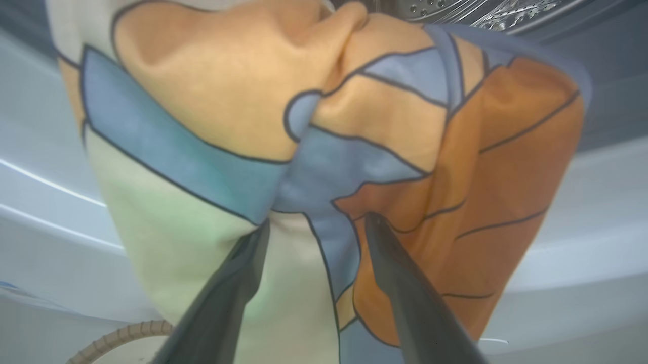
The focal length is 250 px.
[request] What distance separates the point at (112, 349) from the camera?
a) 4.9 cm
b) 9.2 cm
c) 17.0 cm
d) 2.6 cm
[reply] c
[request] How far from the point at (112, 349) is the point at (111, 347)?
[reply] 0.3 cm
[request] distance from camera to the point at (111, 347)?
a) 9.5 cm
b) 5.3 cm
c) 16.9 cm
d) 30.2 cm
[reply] c
